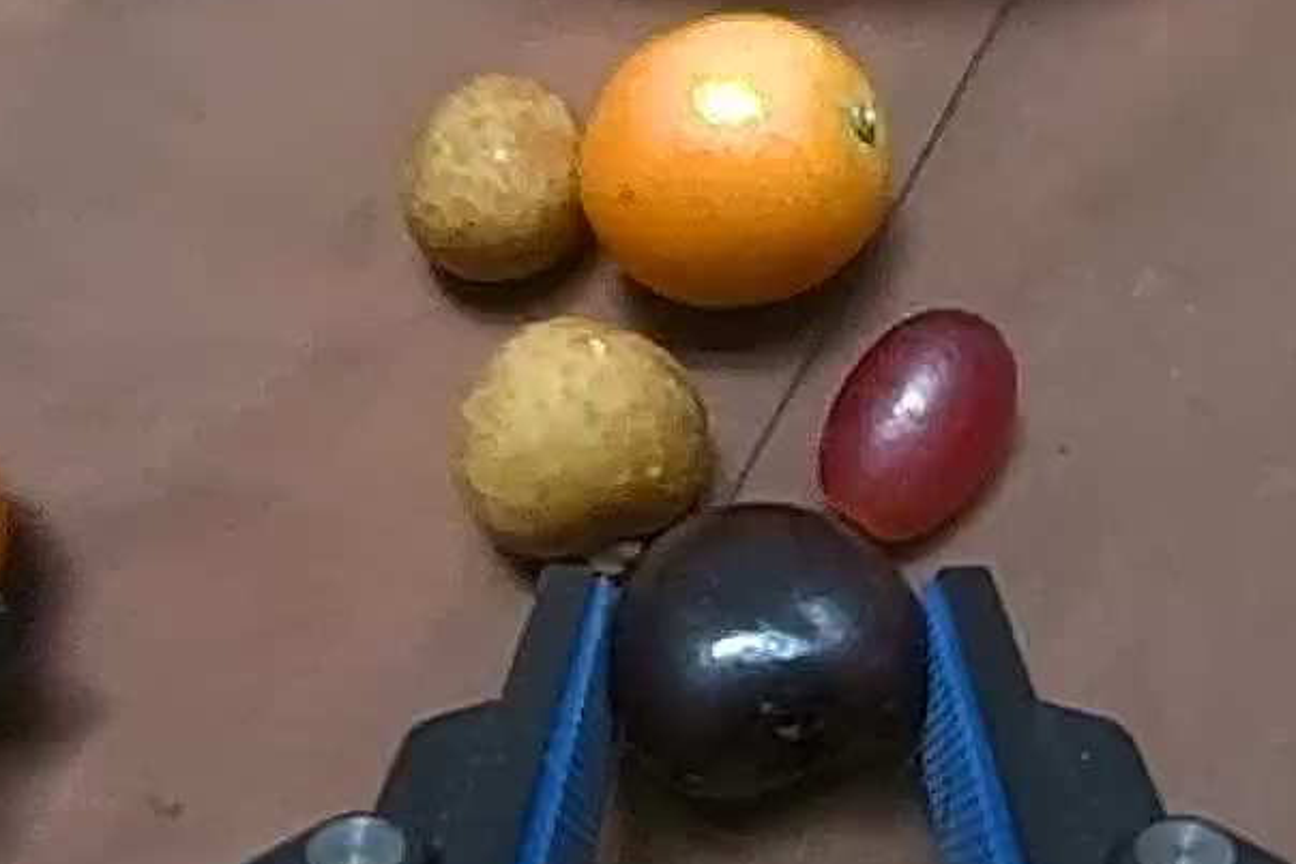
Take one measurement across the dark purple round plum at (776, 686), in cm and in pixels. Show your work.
Real span: about 2.8 cm
Edge pixels: (727, 507), (804, 788)
Span in the image = sqrt((804 - 727)^2 + (788 - 507)^2) = 291 px
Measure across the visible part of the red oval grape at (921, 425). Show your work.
Real span: about 2.0 cm
Edge pixels: (845, 380), (1003, 475)
Span in the image = sqrt((1003 - 845)^2 + (475 - 380)^2) = 184 px
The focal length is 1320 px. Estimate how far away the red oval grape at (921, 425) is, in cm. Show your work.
Distance from the camera = focal length * real span / span in the image = 1320 * 2.0 / 184 = 14.3 cm
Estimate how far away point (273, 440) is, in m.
0.17
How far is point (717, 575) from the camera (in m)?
0.12
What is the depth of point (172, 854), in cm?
13.5
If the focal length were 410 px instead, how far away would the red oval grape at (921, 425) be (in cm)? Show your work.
Distance from the camera = focal length * real span / span in the image = 410 * 2.0 / 184 = 4.5 cm
